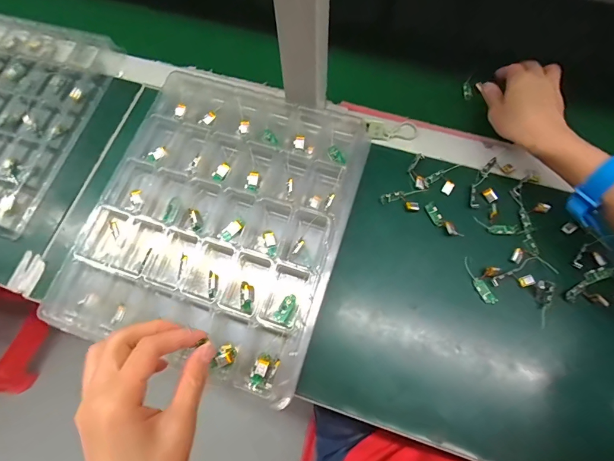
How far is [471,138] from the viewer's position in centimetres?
43.0

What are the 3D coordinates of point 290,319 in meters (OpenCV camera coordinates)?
(-0.015, 0.083, 0.327)

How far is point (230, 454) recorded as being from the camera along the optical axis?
0.86 metres

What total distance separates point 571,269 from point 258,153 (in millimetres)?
355

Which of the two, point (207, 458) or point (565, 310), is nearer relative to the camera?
point (565, 310)

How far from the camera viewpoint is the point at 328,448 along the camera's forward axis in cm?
47.8

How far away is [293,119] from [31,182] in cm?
33.2

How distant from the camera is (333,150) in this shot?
38.3cm

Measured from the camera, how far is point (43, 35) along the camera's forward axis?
0.50 m

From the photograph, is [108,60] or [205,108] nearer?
[205,108]

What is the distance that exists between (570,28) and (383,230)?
556 mm

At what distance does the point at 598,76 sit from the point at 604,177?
0.62 m

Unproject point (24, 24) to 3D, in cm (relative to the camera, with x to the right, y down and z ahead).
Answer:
(-40.6, -29.6, 50.3)

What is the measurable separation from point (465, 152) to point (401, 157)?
0.08 meters

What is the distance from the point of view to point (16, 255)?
1.330 ft

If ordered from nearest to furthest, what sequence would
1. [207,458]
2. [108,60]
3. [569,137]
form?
[569,137], [108,60], [207,458]

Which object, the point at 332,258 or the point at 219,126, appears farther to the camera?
the point at 219,126

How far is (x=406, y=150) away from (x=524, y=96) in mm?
133

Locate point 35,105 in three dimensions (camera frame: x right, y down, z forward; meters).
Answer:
(-0.354, -0.163, 0.458)

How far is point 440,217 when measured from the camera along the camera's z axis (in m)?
0.40

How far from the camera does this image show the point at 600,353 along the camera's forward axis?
34.7cm

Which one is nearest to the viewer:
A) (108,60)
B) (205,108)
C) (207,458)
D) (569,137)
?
(569,137)

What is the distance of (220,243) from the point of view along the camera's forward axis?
0.34 m
